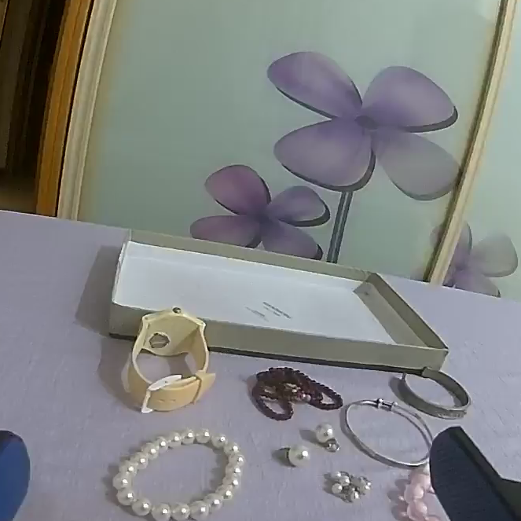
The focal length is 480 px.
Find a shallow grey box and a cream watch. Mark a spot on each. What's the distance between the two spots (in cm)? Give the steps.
Shallow grey box: pixel (262, 304), depth ≈ 46.9 cm
Cream watch: pixel (170, 332), depth ≈ 33.8 cm
Offset in the image plane ≈ 7.5 cm
Depth offset = 46.9 - 33.8 = 13.1 cm
Total distance = sqrt(offset in the image plane^2 + depth offset^2) = sqrt(7.5^2 + 13.1^2) = 15.1 cm
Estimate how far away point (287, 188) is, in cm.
93.5
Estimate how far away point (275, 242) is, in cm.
98.4
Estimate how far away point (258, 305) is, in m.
0.467
